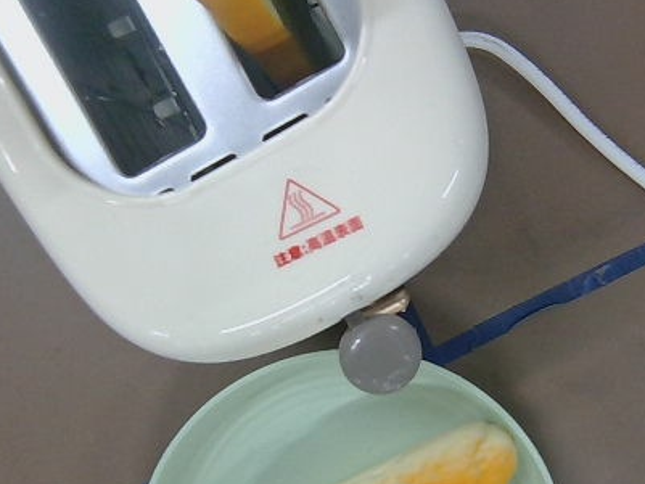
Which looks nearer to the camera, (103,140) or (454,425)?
(103,140)

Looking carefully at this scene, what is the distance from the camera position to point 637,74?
1.108ft

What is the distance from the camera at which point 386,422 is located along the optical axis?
350 mm

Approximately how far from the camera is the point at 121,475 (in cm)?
36.8

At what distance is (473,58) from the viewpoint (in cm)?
34.5

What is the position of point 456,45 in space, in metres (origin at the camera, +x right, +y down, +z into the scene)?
(0.036, -0.052, 0.200)

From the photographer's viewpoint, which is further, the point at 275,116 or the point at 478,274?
the point at 478,274

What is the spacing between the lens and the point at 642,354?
0.341 m

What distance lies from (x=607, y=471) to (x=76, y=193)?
0.275 meters

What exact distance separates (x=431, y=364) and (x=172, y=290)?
0.516 ft

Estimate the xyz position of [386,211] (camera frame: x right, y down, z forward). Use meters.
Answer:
(0.017, -0.008, 0.198)

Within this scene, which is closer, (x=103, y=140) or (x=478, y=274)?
(x=103, y=140)

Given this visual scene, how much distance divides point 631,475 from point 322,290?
9.04 inches

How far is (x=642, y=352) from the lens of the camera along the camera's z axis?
0.341m

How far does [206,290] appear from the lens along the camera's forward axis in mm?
204

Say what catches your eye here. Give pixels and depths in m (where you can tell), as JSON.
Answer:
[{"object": "green plate", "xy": [192, 476], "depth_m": 0.354}, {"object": "grey knob", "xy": [378, 352], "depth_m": 0.216}, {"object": "cord", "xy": [628, 169]}]

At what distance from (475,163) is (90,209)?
0.103m

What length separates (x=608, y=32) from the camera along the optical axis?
339mm
